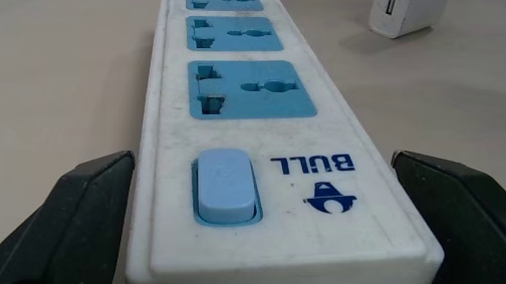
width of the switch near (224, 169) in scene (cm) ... 1.1
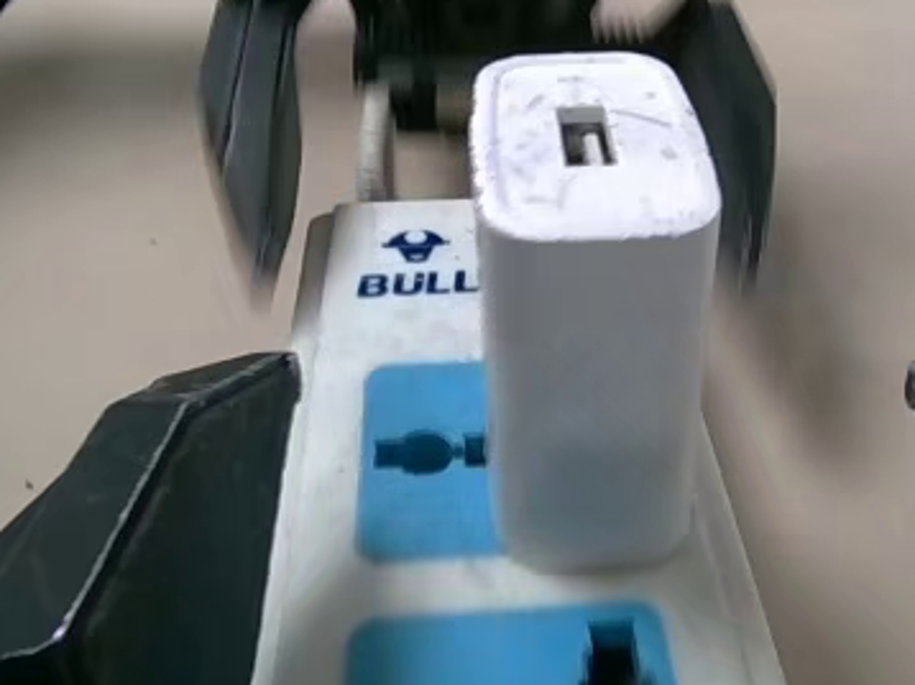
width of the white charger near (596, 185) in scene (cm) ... 2.0
